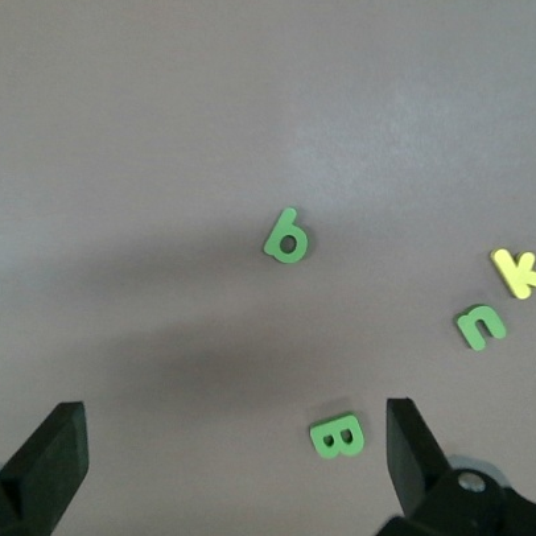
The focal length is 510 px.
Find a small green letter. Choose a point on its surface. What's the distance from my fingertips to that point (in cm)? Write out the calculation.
Where the fingertips would meet: pixel (237, 408), depth ~ 16.4 cm
Small green letter: pixel (337, 435), depth ~ 32.1 cm
Ahead = object depth - fingertip depth = 32.1 - 16.4 = 15.7 cm
Right of the fingertips ~ 5.3 cm
Down from the fingertips ~ 7.4 cm
Total distance = sqrt(ahead**2 + right**2 + down**2) = sqrt(15.7**2 + 5.3**2 + 7.4**2) = 18.1 cm
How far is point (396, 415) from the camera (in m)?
0.137
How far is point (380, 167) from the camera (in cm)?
31.8
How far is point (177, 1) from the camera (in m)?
0.323
